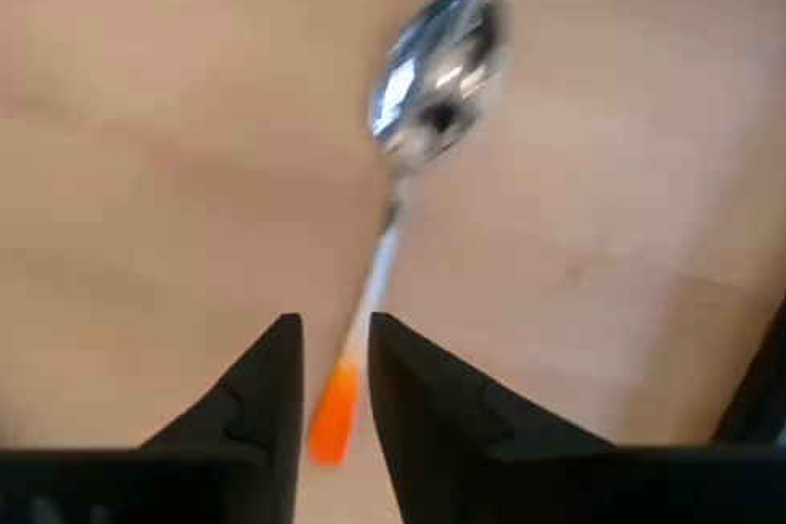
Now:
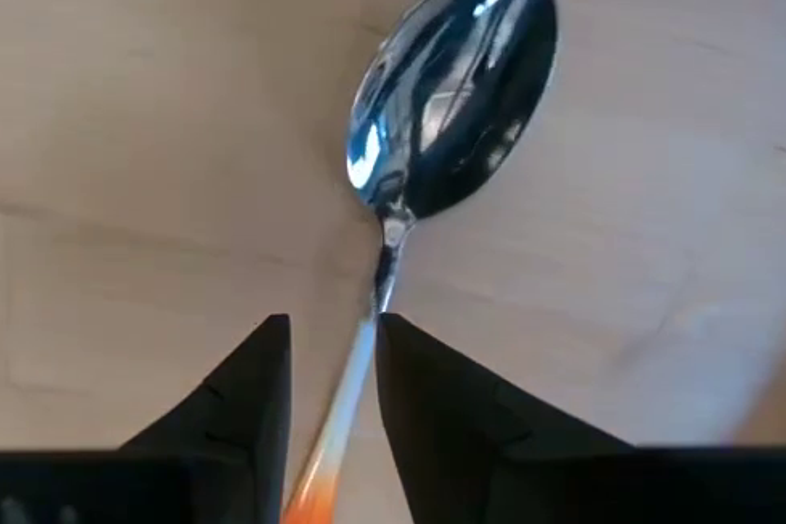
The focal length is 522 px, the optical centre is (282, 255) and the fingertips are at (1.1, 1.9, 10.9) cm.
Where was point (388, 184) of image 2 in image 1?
[396, 144]
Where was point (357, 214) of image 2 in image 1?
[376, 162]
